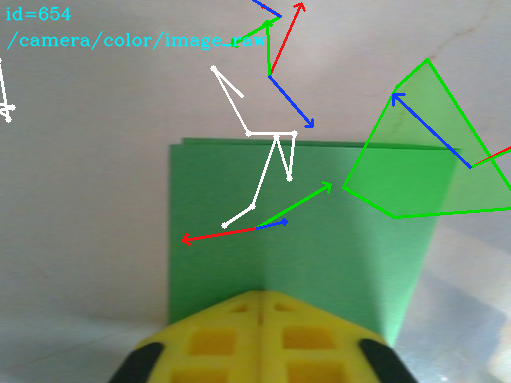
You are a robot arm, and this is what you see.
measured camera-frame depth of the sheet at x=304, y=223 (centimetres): 8.9
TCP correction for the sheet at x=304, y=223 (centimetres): right 1.2; up 2.5
